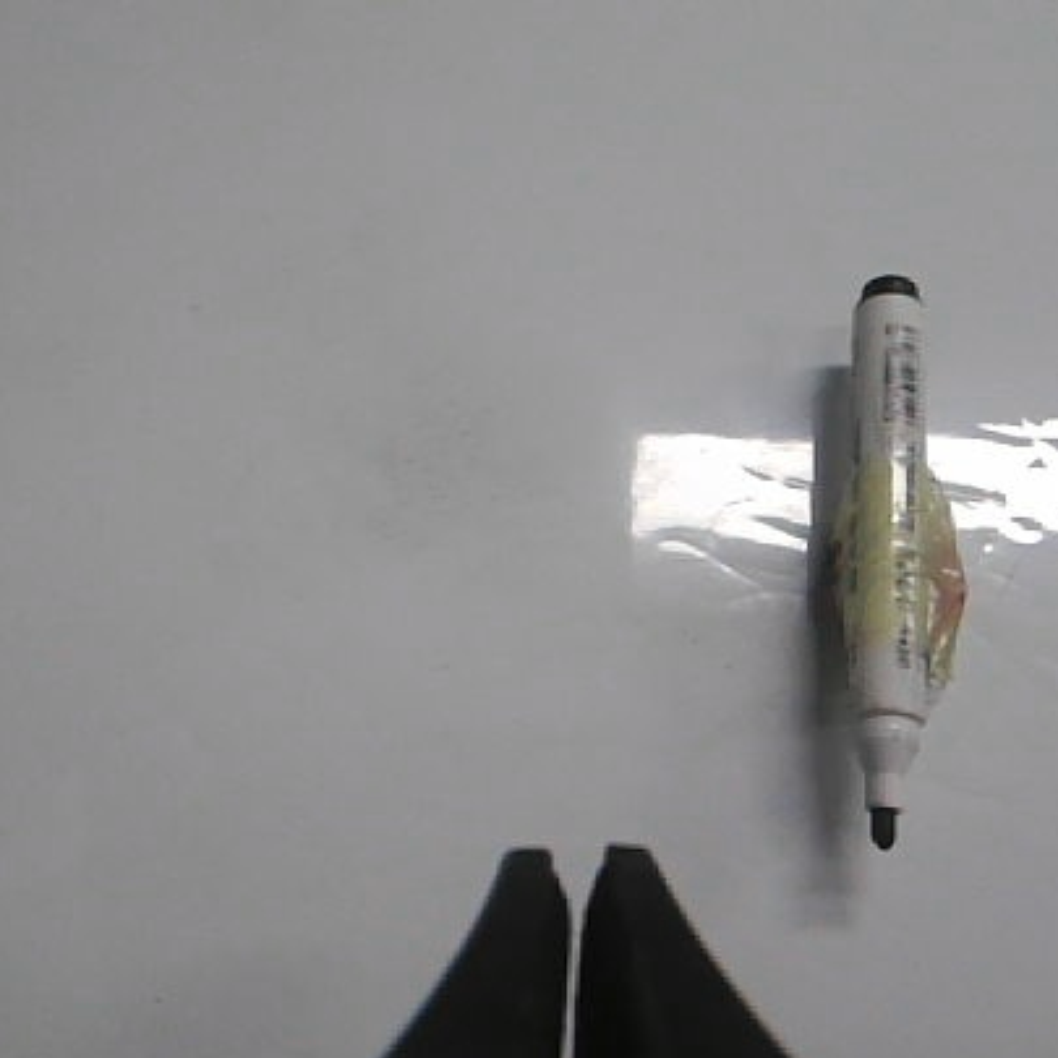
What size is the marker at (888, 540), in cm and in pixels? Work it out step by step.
Physical size: about 12.4 cm
Edges: (888, 275), (888, 845)
Apparent size = 845 - 275 = 570 px
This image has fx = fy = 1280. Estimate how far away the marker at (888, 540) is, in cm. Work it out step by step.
Distance = focal length * physical size / apparent size = 1280 * 12.4 / 570 = 27.8 cm
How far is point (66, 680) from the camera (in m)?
0.27
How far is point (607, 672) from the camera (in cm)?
28.1
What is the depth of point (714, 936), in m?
0.26
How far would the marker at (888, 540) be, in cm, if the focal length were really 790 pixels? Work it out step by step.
Distance = focal length * physical size / apparent size = 790 * 12.4 / 570 = 17.2 cm
